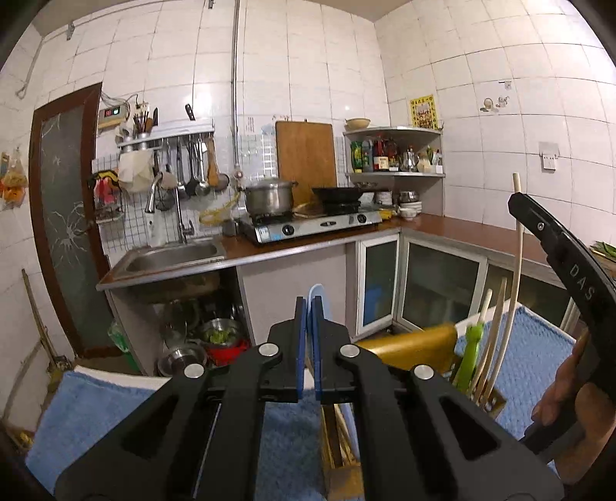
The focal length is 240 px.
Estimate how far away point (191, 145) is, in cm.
114.5
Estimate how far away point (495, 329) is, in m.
0.14
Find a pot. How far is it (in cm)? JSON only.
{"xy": [270, 195], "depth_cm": 109.6}
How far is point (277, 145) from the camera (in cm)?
142.0
